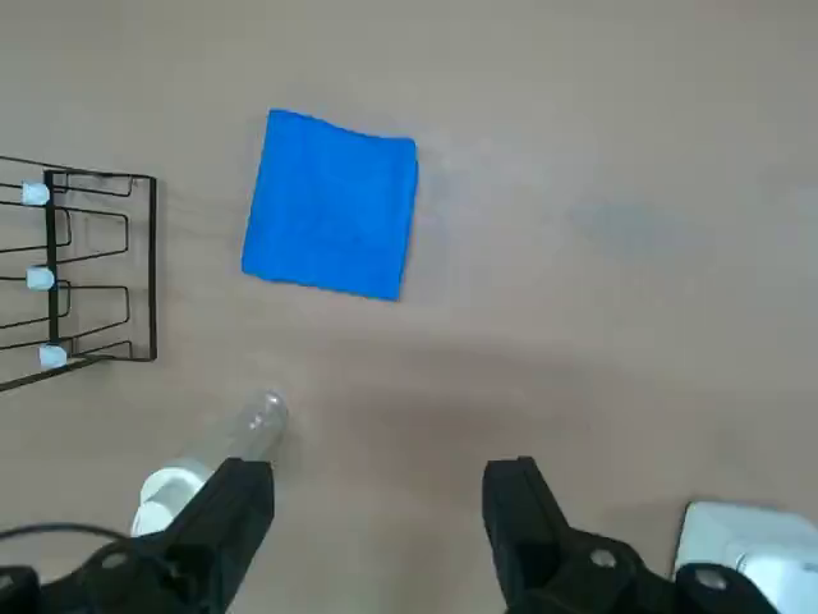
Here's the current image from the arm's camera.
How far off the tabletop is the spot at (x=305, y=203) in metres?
0.031 metres

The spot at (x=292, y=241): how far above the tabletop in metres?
0.031 metres

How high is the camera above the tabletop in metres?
0.597 metres

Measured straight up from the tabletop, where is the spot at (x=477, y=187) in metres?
0.000 metres

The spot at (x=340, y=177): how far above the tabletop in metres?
0.028 metres

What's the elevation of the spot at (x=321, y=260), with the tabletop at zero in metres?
0.030 metres

